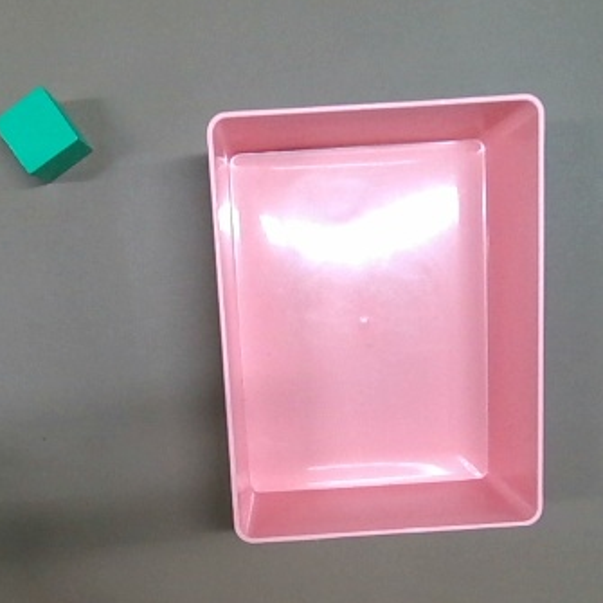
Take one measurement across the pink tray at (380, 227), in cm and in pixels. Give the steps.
Physical size ≈ 33.6 cm
Edges: (374, 106), (399, 531)
Apparent size = √((399 − 374)² + (531 − 106)²) = 426 px
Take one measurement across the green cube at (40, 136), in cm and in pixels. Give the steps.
Physical size ≈ 5.3 cm
Edges: (14, 156), (68, 117)
Apparent size = √((68 − 14)² + (156 − 117)²) = 67 px
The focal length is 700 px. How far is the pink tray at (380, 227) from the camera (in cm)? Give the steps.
Distance = focal length × physical size ÷ apparent size = 700 × 33.6 ÷ 426 = 55.2 cm
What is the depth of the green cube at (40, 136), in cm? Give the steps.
Distance = focal length × physical size ÷ apparent size = 700 × 5.3 ÷ 67 = 55.4 cm
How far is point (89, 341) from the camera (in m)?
0.623
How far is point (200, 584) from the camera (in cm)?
66.9
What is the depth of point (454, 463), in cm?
64.7
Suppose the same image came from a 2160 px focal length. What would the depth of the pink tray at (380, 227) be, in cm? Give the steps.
Distance = focal length × physical size ÷ apparent size = 2160 × 33.6 ÷ 426 = 170.4 cm
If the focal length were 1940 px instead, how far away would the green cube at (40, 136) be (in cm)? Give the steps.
Distance = focal length × physical size ÷ apparent size = 1940 × 5.3 ÷ 67 = 153.5 cm
